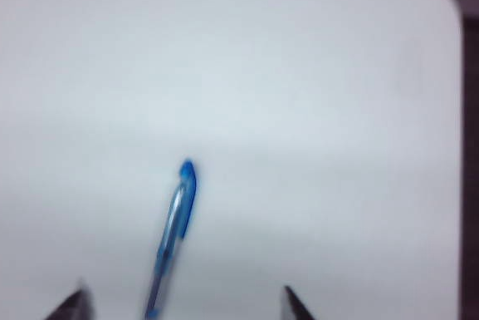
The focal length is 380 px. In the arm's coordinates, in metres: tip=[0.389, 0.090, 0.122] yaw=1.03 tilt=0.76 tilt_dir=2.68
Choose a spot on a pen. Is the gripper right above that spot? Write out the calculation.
Pen: at (180, 207)
Going straight down, the gripper lands at: (225, 250)
Offset right in the picture ≈ -0.031 m
Offset up in the picture ≈ 0.028 m
Picture right, in the arm's axes = (cos(yaw), sin(yaw)) = (cos(1.03), sin(1.03)) = (0.515, 0.857)
Picture up, in the arm's axes = (-sin(yaw), cos(yaw)) = (-0.857, 0.515)
Move = offset right * picture right + offset up * picture up = -0.031 * (0.515, 0.857) + 0.028 * (-0.857, 0.515) = (-0.040, -0.012) m
Goal = tip + move = (0.389, 0.090) + (-0.040, -0.012) = (0.349, 0.078) m
Distance to move = sqrt((-0.040)^2 + (-0.012)^2) = 0.042 m
Lined up (within 0.02 m)? 0.042 >= 0.02, so no
